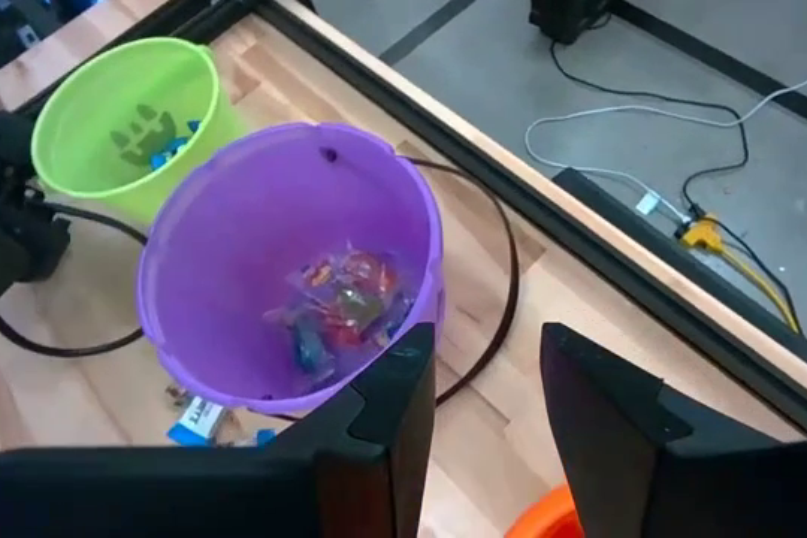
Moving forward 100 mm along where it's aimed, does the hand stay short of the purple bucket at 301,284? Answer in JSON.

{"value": true}

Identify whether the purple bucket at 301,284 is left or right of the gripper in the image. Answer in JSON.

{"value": "left"}

